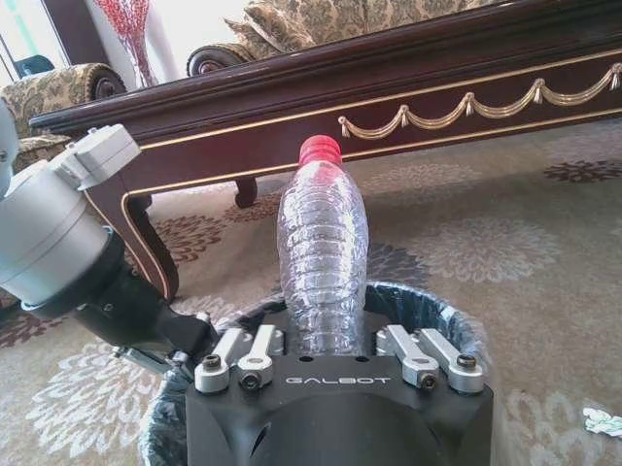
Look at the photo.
[request] Tell me how far into the scene the spot at pixel [451, 38] sits, measured from the camera. In cm, please. Leave out the unit.
[reply] 59.6
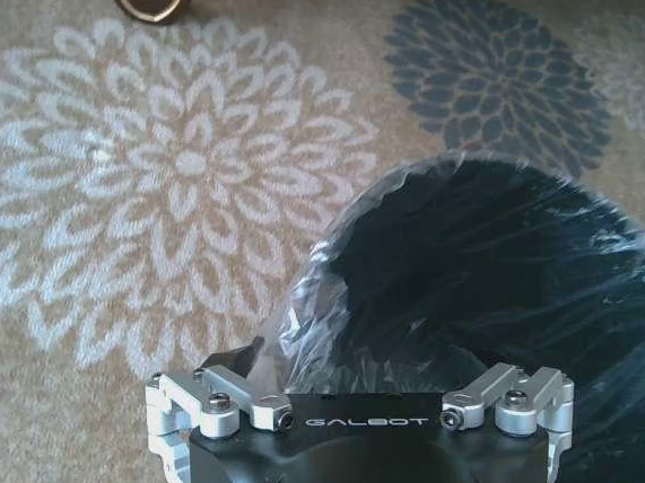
[request] Tell me how far into the scene the spot at pixel [617, 185] sits, measured from the camera. In cm, please. Leave out the unit.
[reply] 63.9
